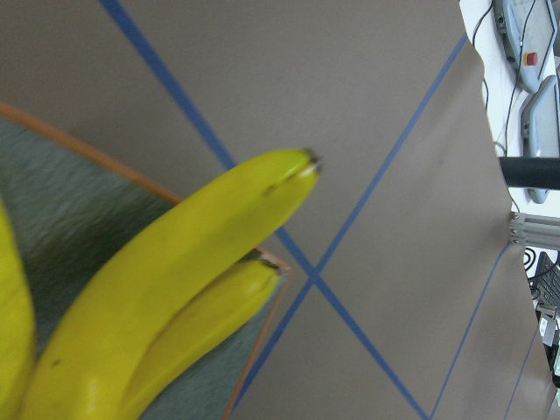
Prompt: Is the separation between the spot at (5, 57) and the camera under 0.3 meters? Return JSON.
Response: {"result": true}

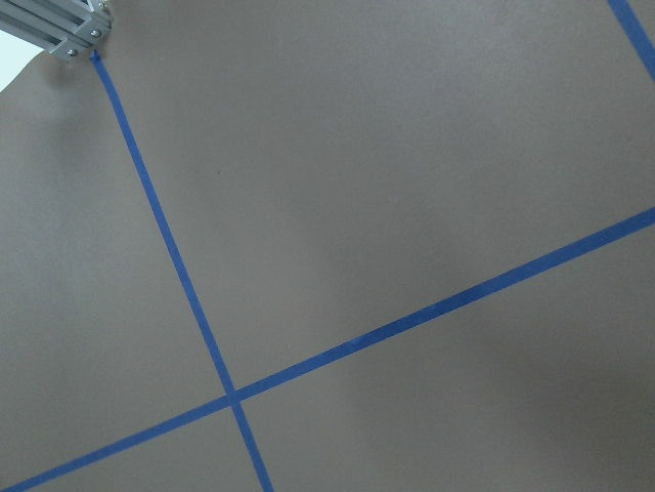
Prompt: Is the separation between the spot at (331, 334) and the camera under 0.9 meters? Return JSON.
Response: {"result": true}

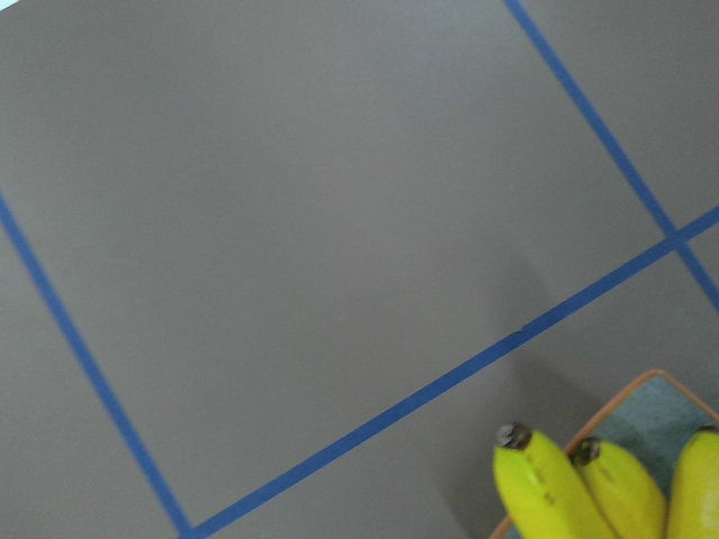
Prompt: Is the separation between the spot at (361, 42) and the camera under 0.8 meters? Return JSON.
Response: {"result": true}

